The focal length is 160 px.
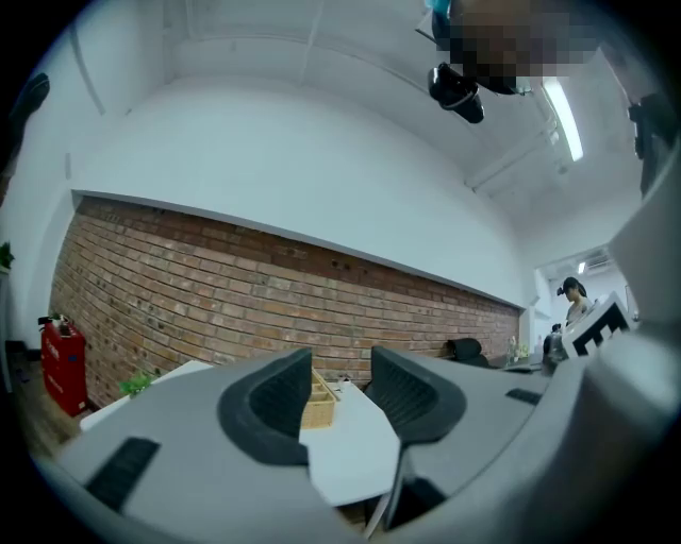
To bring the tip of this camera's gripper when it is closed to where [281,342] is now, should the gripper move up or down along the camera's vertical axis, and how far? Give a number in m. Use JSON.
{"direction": "down", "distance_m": 0.279}

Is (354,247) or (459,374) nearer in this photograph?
(459,374)

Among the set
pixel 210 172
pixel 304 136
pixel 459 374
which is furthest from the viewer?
pixel 304 136

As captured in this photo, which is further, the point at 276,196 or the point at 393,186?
the point at 393,186

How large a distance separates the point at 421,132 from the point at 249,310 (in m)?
2.29

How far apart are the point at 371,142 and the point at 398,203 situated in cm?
58.6

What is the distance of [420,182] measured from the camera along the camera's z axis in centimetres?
113.0

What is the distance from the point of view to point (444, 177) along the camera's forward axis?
1.33 m

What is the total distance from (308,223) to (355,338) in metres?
0.63

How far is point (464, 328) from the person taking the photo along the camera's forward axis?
3.722 ft

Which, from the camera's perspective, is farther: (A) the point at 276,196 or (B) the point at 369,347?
(B) the point at 369,347

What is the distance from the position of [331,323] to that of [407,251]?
58.3 centimetres

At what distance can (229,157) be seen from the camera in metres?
0.64

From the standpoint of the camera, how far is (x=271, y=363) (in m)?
0.08

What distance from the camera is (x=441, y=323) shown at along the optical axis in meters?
1.04

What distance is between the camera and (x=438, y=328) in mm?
1025

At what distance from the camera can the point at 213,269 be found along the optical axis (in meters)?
0.65

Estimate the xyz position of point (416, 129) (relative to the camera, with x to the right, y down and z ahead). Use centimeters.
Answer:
(83.3, -156.8, 132.0)

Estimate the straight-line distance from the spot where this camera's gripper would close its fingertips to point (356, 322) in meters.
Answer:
0.76

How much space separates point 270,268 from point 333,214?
1.345 feet

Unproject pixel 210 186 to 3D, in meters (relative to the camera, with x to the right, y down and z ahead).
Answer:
(-0.621, -0.405, 0.585)

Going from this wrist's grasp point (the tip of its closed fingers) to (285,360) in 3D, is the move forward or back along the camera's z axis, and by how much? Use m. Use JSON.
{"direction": "back", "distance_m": 0.021}

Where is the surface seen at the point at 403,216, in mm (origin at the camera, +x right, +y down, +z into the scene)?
(398, -349, 946)

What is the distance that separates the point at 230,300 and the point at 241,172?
0.63 m

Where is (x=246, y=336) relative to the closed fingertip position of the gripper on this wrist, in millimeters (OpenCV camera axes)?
(-435, 242, 527)

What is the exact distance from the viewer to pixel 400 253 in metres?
0.86

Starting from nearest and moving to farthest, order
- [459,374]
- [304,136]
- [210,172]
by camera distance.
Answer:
[459,374]
[210,172]
[304,136]
